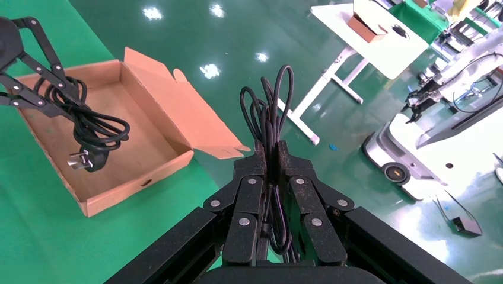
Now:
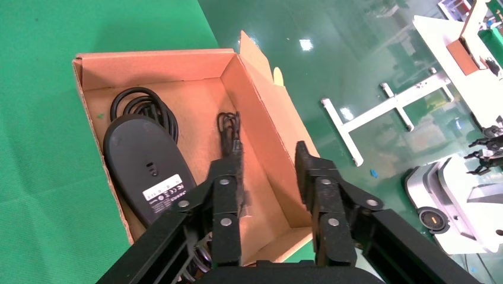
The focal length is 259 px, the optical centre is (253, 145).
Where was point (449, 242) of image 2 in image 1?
[416, 189]
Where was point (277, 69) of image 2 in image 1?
[177, 70]
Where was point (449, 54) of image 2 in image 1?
[351, 29]
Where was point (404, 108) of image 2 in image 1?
[349, 86]
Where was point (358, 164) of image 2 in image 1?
[316, 143]
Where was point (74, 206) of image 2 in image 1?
[24, 166]
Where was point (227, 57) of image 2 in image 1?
[115, 65]
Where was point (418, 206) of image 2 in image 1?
[381, 165]
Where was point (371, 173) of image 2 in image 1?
[330, 147]
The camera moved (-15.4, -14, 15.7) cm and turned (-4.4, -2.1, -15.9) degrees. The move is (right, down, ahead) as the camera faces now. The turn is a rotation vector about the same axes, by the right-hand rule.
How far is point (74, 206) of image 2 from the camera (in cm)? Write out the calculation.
Same point in image 1: (24, 166)
Lens distortion: small
Without the rotation = (24, 166) rotated by (4.4, 2.1, 15.9) degrees = (45, 85)
Parallax in y = 85 - 206 = -121 px
Pixels from centre = 85 - 145 = -60 px
Depth = (focal length × move down - pixels from centre × move ahead) / parallax = (259 × (-14) - (-60) × 15.7) / (-121) = (-3626 - (-942)) / (-121) = -2684 / (-121) = 22.2 cm
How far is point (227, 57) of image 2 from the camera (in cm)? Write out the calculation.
Same point in image 1: (115, 65)
Lens distortion: small
Without the rotation = (115, 65) rotated by (4.4, 2.1, 15.9) degrees = (153, 10)
Parallax in x = 153 - 227 = -74 px
Pixels from centre = 153 - 253 = -100 px
Depth = (focal length × move right - pixels from centre × move ahead) / parallax = (259 × (-15.4) - (-100) × 15.7) / (-74) = (-3988.6 - (-1570)) / (-74) = -2418.6 / (-74) = 32.7 cm
